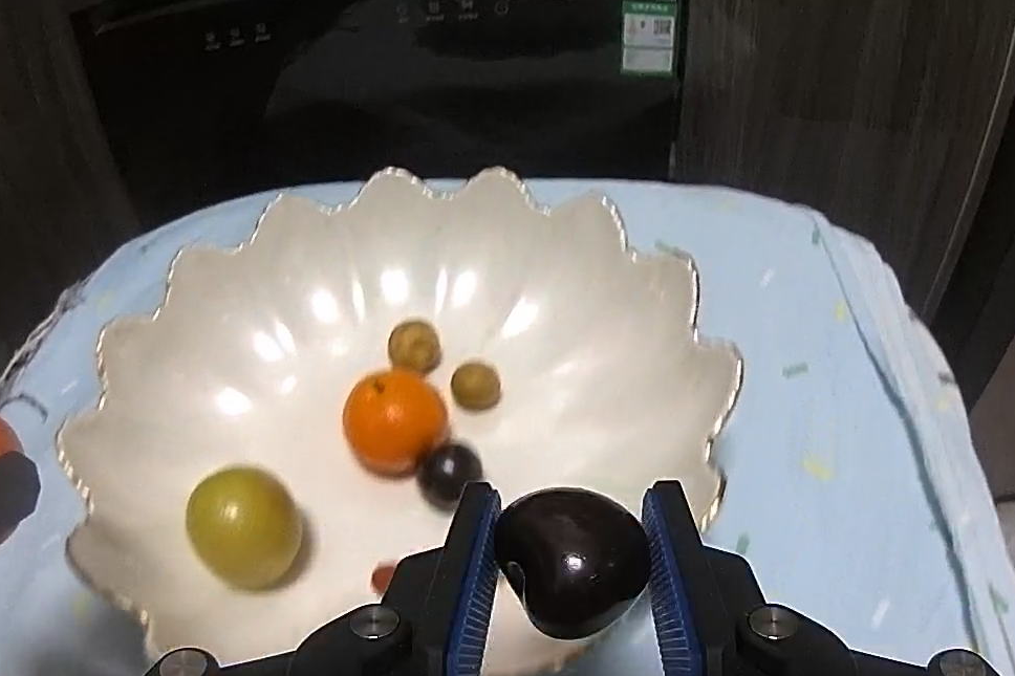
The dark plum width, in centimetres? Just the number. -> 2.5
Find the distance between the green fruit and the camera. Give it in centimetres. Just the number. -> 20.7
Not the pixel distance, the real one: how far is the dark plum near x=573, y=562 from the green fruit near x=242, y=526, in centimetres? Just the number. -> 16.5
